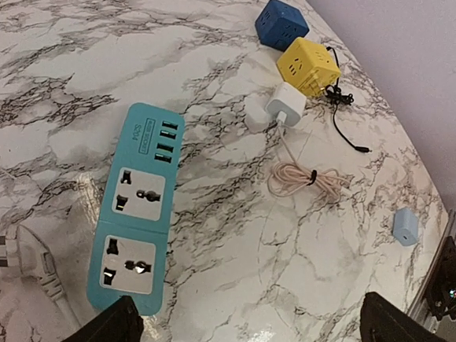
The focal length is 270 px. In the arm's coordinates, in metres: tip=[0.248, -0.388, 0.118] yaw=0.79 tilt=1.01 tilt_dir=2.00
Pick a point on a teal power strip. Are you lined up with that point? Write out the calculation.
Teal power strip: at (129, 250)
Spot straight below the gripper: (179, 307)
Offset right in the picture ≈ -0.043 m
Offset up in the picture ≈ 0.033 m
Picture right, in the arm's axes = (cos(yaw), sin(yaw)) = (cos(0.79), sin(0.79)) = (0.704, 0.710)
Picture up, in the arm's axes = (-sin(yaw), cos(yaw)) = (-0.710, 0.704)
Move = offset right × picture right + offset up × picture up = -0.043 × (0.704, 0.710) + 0.033 × (-0.710, 0.704) = (-0.054, -0.007) m
New position = tip + move = (0.248, -0.388) + (-0.054, -0.007) = (0.194, -0.395) m
Distance to move = √((-0.054)² + (-0.007)²) = 0.054 m
Lined up (within 0.02 m)? 0.054 ≥ 0.02, so no
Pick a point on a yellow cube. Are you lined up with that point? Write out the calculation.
Yellow cube: at (306, 65)
Spot straight below the gripper: (179, 307)
Offset right in the picture ≈ 0.123 m
Offset up in the picture ≈ 0.279 m
Picture right, in the arm's axes = (cos(yaw), sin(yaw)) = (cos(0.79), sin(0.79)) = (0.704, 0.710)
Picture up, in the arm's axes = (-sin(yaw), cos(yaw)) = (-0.710, 0.704)
Move = offset right × picture right + offset up × picture up = 0.123 × (0.704, 0.710) + 0.279 × (-0.710, 0.704) = (-0.111, 0.284) m
New position = tip + move = (0.248, -0.388) + (-0.111, 0.284) = (0.137, -0.104) m
Distance to move = √((-0.111)² + 0.284²) = 0.305 m
Lined up (within 0.02 m)? 0.305 ≥ 0.02, so no
